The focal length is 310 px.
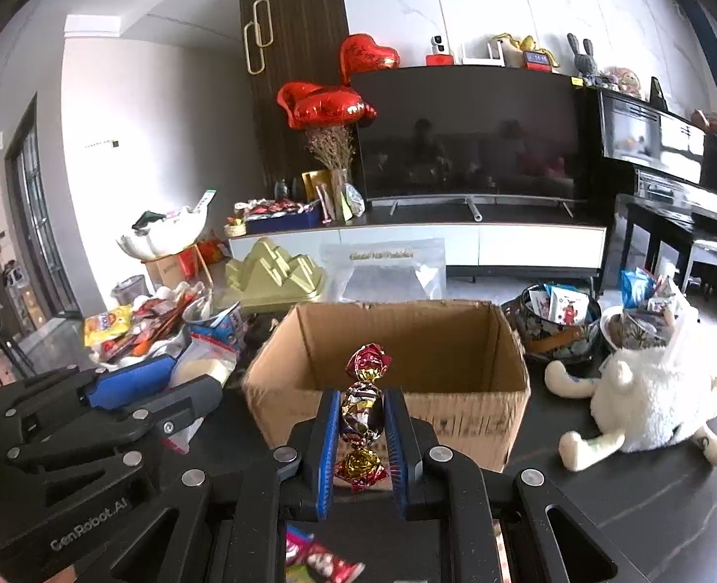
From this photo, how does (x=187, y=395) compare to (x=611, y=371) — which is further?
(x=611, y=371)

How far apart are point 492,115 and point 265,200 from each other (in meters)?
1.325

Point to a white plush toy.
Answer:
(650, 404)

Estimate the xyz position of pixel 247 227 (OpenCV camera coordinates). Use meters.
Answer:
(-0.591, -0.344, 1.533)

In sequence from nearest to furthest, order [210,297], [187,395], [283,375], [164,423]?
1. [164,423]
2. [187,395]
3. [283,375]
4. [210,297]

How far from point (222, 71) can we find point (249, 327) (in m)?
3.588

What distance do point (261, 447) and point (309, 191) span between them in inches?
59.00

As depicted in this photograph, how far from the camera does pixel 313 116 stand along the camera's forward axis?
1.214 m

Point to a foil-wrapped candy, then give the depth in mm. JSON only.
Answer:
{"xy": [363, 409], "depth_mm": 112}

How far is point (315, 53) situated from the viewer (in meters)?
1.329

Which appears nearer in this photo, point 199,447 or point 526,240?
point 199,447

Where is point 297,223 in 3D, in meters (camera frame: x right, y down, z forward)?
(-0.299, -0.337, 1.466)

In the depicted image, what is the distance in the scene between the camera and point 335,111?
1.185 meters

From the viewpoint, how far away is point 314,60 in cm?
135.3

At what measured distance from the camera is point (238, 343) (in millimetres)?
429

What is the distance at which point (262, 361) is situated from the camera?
0.274 meters

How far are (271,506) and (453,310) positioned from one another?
0.969 ft

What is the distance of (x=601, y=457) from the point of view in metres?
0.226

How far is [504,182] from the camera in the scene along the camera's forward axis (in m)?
1.403
